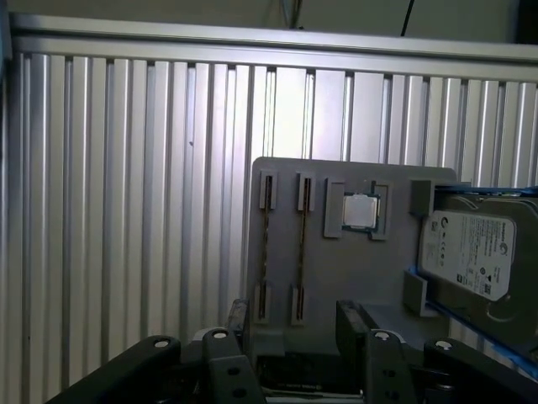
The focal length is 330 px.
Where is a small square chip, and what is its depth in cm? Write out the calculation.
Position in the image: (361, 211)
Endpoints: (359, 229), (361, 194)
Apparent size = sqrt((361 - 359)^2 + (229 - 194)^2) = 35 px
True size: about 3.5 cm
Distance = focal length * true size / apparent size = 330 * 3.5 / 35 = 33.0 cm
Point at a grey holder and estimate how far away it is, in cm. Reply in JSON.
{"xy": [336, 279], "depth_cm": 33.5}
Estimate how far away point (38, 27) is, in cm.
31.6
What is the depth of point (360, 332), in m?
0.11
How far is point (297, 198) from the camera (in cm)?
32.6
